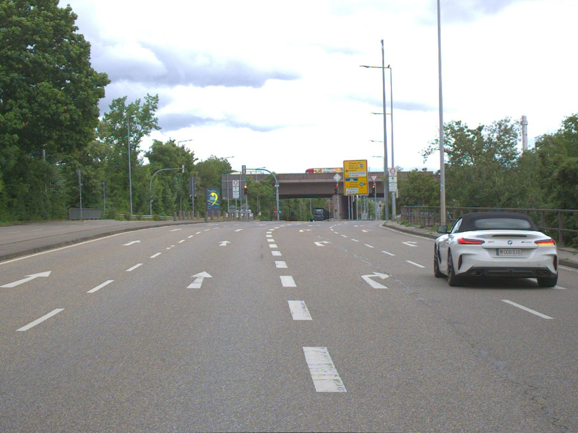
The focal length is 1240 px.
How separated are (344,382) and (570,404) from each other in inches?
79.3

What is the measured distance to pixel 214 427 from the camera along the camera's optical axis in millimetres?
8447

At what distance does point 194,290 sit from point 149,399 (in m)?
11.6

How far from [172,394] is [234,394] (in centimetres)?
50

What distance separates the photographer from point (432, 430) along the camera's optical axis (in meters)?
8.40

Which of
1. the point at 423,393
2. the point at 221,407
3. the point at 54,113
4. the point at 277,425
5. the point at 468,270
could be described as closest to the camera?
the point at 277,425

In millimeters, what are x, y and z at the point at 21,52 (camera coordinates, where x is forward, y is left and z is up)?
(75775, 16399, 9967)

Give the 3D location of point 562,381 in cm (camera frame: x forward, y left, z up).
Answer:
(1063, -235, -141)

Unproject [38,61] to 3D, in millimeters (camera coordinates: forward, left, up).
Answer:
(75816, 15363, 9463)

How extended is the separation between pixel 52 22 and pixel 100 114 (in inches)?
278

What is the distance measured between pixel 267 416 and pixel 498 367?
11.3 feet

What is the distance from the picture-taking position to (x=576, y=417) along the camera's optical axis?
8874mm

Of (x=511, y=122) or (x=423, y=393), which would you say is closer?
(x=423, y=393)

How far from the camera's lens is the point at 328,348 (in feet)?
42.5

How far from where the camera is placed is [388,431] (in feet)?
27.4

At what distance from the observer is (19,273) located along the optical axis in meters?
25.7

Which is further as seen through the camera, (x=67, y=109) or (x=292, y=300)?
(x=67, y=109)

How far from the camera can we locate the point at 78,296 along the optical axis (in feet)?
64.9

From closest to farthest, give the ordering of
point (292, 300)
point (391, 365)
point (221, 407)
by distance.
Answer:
point (221, 407)
point (391, 365)
point (292, 300)

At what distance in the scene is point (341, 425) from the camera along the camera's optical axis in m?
8.44

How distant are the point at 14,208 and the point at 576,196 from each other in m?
49.6

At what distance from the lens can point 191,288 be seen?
861 inches
